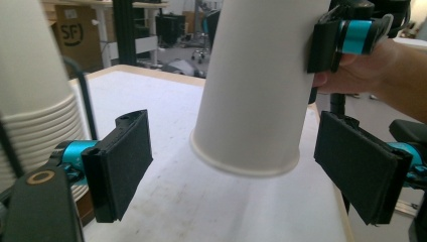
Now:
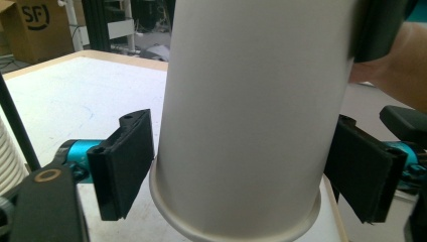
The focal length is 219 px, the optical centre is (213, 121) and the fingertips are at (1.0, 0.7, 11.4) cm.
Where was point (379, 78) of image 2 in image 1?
[375, 90]
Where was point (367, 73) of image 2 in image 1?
[363, 85]
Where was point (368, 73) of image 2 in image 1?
[364, 85]
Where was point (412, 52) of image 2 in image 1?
[402, 69]
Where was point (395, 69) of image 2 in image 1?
[389, 83]
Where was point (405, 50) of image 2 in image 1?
[395, 67]
